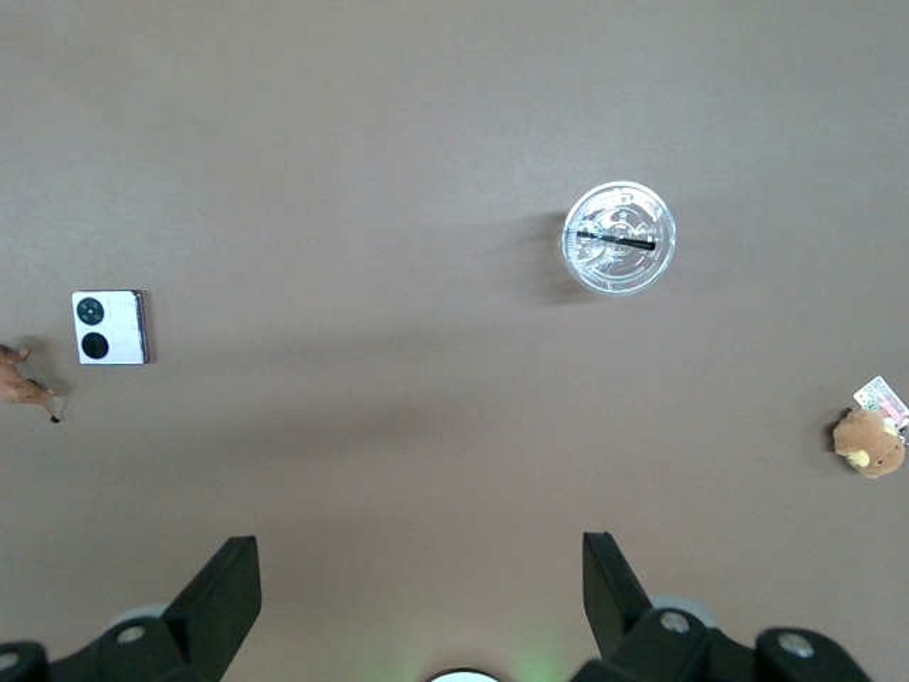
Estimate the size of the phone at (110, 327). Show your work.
Actual size ~ 8.3 cm
Endpoints: (109, 292), (112, 364)
Apparent size = sqrt((112 - 109)**2 + (364 - 292)**2) = 72 px
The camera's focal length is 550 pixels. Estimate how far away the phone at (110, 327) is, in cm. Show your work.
Depth = focal length * actual size / apparent size = 550 * 8.3 / 72 = 63.4 cm
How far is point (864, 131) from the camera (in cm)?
58.2
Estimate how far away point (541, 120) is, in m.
0.588
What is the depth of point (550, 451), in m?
0.653
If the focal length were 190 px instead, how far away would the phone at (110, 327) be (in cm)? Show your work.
Depth = focal length * actual size / apparent size = 190 * 8.3 / 72 = 21.9 cm
